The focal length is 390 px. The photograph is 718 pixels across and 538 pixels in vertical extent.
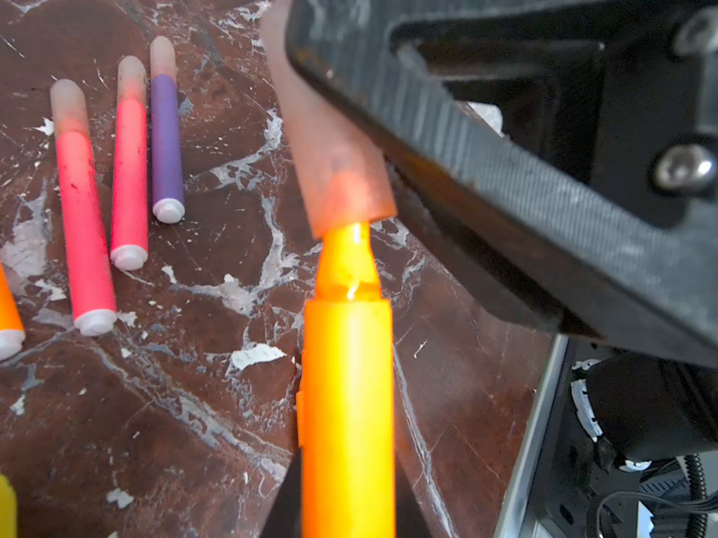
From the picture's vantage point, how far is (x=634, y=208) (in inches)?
2.57

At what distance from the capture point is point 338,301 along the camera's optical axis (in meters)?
0.07

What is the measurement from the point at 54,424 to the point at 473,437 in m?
0.21

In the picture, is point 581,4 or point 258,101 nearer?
point 581,4

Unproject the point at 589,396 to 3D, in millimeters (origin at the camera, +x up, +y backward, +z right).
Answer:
(-81, -277, 158)

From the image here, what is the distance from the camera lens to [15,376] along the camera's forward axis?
0.484 ft

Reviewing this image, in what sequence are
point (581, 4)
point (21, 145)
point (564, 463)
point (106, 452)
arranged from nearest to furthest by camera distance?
point (581, 4), point (106, 452), point (21, 145), point (564, 463)

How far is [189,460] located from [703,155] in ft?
0.60

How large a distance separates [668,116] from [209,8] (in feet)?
1.17

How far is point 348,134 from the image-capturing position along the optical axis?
63 millimetres

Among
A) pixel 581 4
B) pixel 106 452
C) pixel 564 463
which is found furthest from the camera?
pixel 564 463

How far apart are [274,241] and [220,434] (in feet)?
0.34

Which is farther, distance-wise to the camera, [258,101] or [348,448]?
[258,101]

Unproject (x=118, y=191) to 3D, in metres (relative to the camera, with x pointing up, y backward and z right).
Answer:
(0.037, -0.189, -0.120)

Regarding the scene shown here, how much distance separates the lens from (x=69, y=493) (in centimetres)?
14.1

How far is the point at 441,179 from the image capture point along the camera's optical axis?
0.06 meters

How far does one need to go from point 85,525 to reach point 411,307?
19.3 cm

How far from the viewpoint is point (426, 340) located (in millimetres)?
258

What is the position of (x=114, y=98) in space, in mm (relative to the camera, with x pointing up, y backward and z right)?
(97, -227, -149)

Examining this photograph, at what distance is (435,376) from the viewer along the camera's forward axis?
0.25 metres

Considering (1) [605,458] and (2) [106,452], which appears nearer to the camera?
(2) [106,452]

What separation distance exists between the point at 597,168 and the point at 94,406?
185mm

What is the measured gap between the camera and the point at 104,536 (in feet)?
0.46
